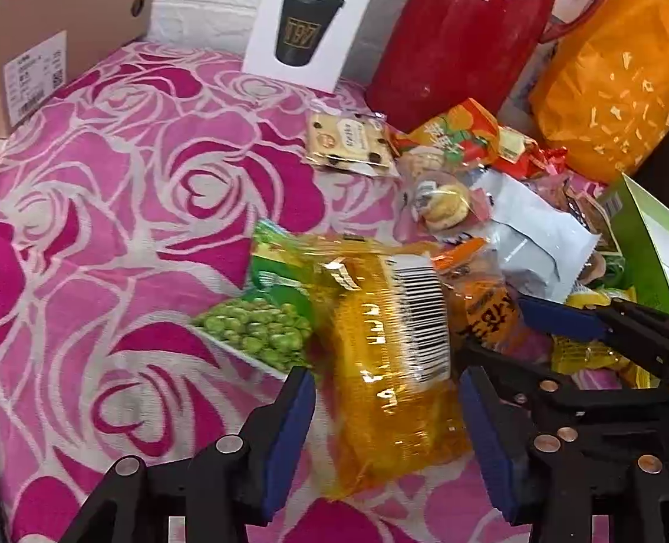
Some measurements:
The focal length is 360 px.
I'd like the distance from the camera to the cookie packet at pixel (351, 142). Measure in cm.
24.6 cm.
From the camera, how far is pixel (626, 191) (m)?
0.257 m.
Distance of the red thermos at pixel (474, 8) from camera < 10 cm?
No.
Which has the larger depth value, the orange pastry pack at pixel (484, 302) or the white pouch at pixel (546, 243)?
The white pouch.
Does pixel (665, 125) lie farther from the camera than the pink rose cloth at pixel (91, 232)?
Yes.
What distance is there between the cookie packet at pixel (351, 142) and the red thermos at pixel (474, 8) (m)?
0.165 m.
